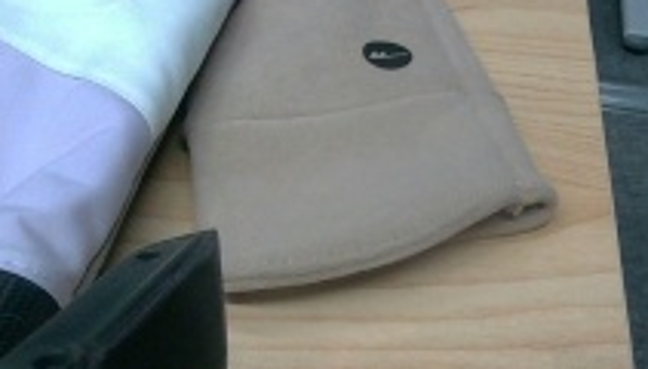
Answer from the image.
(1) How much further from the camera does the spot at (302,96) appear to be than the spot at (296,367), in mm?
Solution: 62 millimetres
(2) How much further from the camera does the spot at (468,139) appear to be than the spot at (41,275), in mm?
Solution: 53 millimetres
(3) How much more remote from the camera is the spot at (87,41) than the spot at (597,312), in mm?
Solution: 29 millimetres
